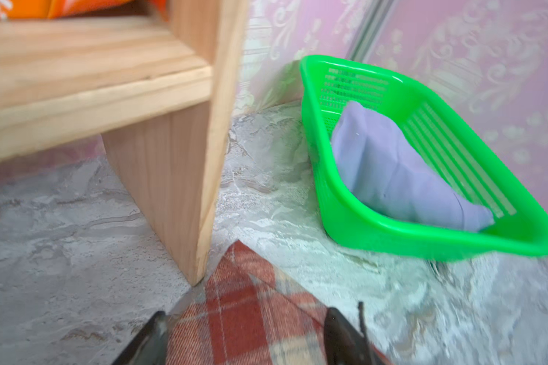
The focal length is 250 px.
Distance from the fingertips to the lavender-grey skirt at (394, 170): 285 mm.
The fingertips would draw level with the green basket at (318, 146) after a forward move of 215 mm.
I need to move sideways to line up with the green basket at (318, 146), and the move is 83 mm to the right.
